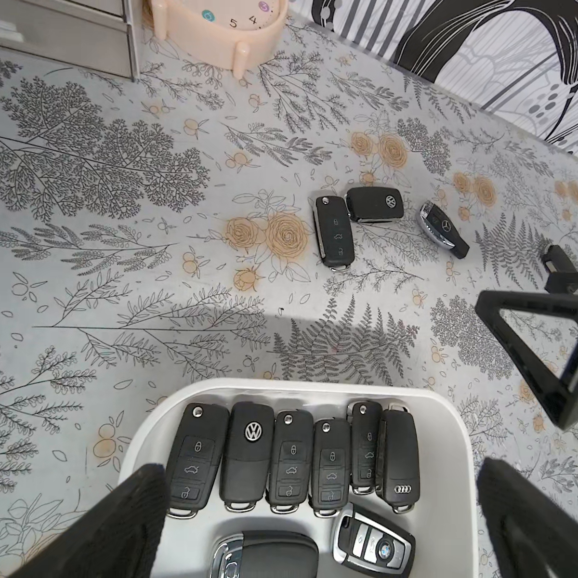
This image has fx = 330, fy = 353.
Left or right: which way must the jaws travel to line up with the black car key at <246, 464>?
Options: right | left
left

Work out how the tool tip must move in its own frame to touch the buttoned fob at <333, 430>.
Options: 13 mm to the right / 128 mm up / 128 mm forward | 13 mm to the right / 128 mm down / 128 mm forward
13 mm to the right / 128 mm down / 128 mm forward

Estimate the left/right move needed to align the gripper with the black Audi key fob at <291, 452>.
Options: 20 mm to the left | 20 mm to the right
20 mm to the left

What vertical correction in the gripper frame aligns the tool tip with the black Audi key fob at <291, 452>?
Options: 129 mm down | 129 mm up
129 mm down

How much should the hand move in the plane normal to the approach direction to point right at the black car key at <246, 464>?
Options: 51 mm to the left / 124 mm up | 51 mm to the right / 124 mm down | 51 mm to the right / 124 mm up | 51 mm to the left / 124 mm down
51 mm to the left / 124 mm down

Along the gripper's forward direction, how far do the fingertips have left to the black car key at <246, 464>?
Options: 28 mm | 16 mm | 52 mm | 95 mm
95 mm

